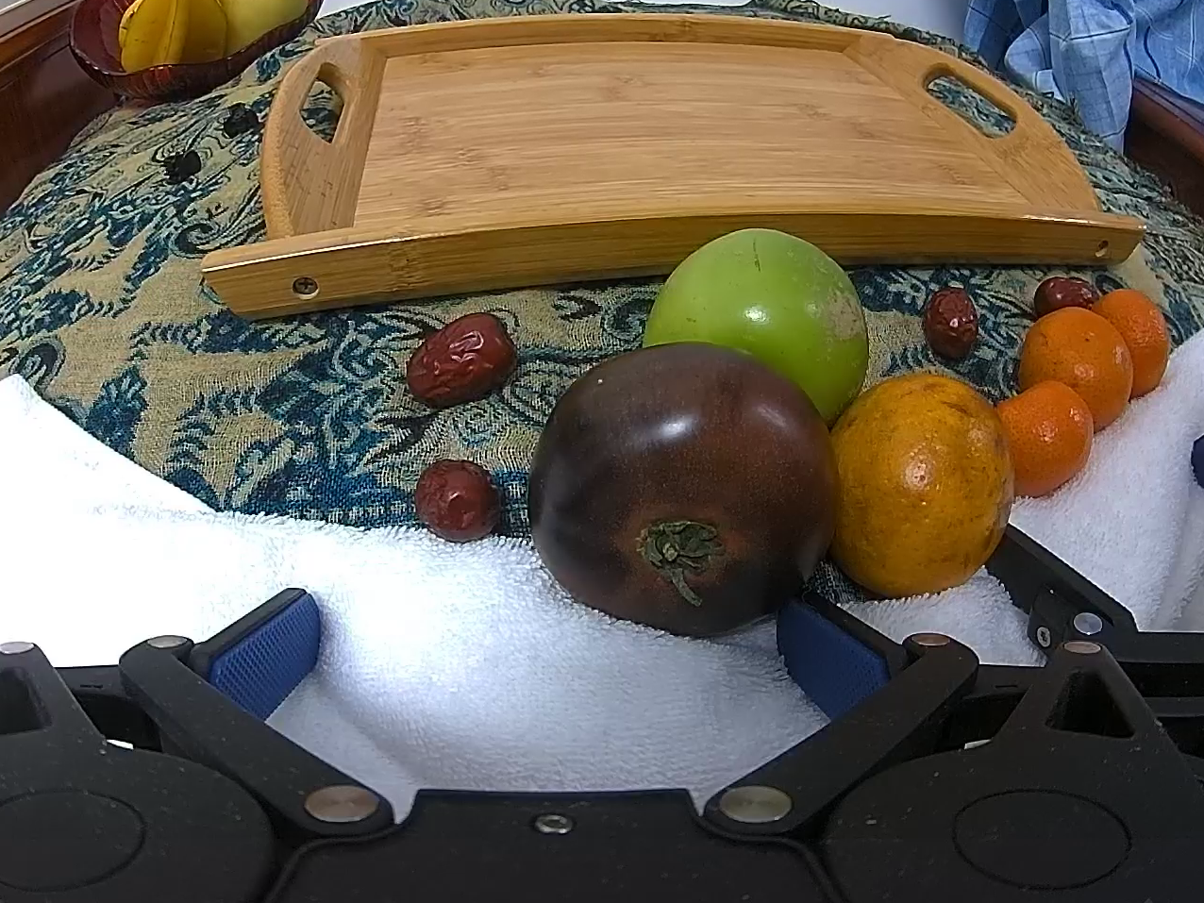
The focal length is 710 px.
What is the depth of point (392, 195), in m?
0.254
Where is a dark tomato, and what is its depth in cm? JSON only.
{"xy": [677, 485], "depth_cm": 12.6}
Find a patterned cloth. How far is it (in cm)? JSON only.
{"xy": [83, 326], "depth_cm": 22.7}
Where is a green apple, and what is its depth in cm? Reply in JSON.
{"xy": [760, 316], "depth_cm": 15.3}
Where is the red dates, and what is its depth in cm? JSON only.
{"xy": [460, 359], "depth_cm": 18.3}
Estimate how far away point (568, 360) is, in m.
0.206
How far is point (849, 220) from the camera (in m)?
0.216
